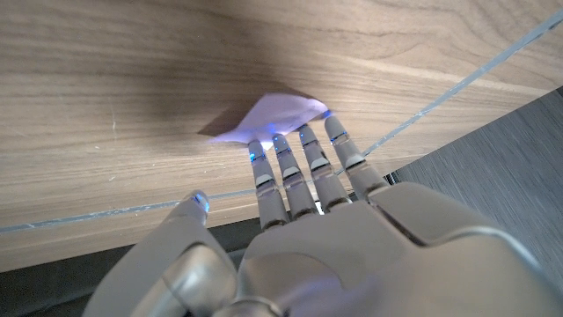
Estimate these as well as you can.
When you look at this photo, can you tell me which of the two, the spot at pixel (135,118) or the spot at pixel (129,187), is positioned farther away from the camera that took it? The spot at pixel (129,187)
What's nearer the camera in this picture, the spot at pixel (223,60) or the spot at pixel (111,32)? The spot at pixel (111,32)
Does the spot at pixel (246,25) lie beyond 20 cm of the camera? No
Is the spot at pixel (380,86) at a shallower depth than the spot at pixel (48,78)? No
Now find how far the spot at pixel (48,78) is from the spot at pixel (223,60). Around 8.1 cm
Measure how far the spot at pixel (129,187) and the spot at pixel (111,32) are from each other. Around 16.7 cm
